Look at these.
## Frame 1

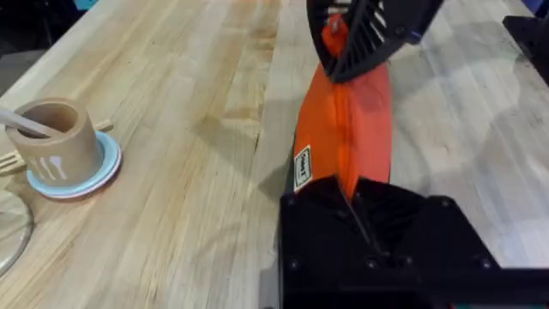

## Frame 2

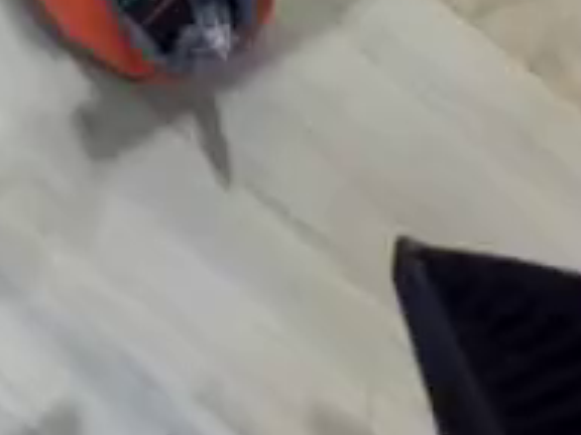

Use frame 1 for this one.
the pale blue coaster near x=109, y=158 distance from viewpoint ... 0.305 m
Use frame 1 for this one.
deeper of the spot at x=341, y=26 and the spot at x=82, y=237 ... The spot at x=82, y=237
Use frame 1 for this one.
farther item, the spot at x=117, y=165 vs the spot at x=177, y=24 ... The spot at x=177, y=24
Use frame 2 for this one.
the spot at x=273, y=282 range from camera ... 0.518 m
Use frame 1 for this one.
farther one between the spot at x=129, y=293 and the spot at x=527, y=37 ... The spot at x=527, y=37
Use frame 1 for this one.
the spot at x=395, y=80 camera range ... 0.424 m
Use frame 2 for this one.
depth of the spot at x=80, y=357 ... 0.496 m
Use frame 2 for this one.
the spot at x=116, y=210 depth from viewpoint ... 0.510 m
